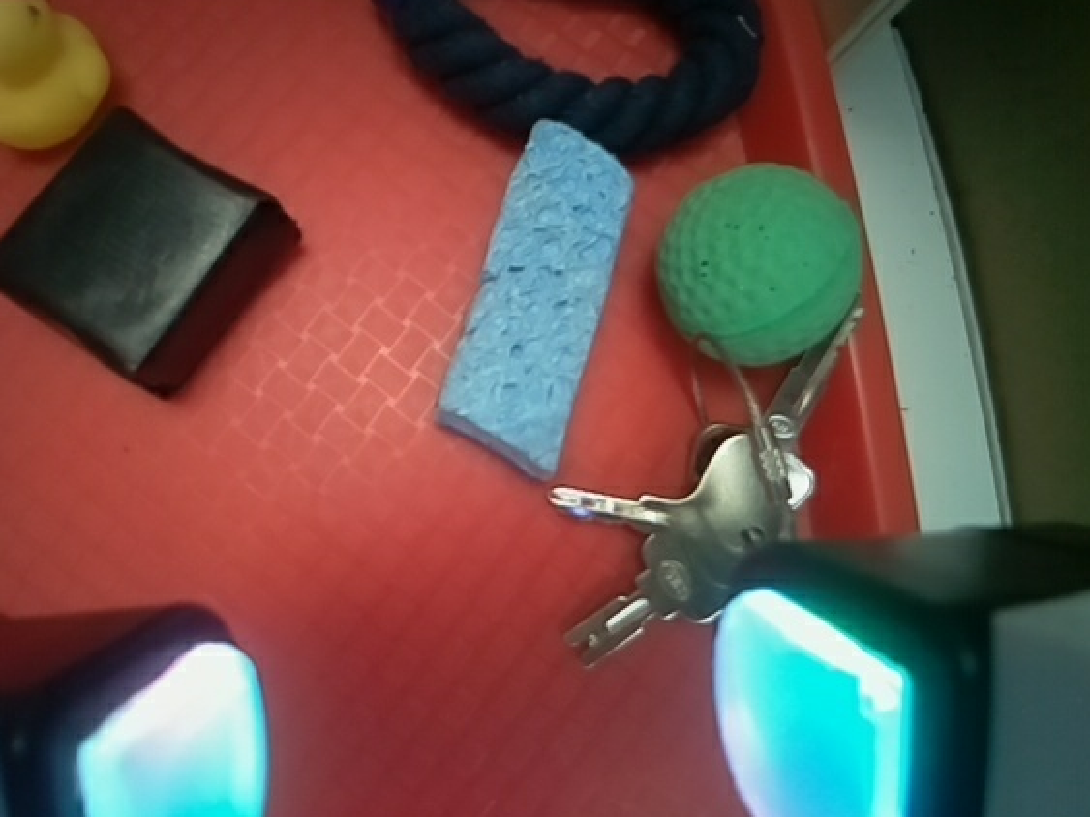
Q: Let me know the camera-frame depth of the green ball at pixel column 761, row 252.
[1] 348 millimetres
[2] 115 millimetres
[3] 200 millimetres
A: [2]
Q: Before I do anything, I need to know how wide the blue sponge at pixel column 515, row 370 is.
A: 25 millimetres
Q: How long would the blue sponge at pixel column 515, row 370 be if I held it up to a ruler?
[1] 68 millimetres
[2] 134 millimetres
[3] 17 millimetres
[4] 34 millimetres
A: [1]
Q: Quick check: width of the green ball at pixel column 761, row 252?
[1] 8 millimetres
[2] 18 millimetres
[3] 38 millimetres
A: [3]
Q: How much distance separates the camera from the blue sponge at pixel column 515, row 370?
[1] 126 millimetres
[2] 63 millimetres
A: [1]
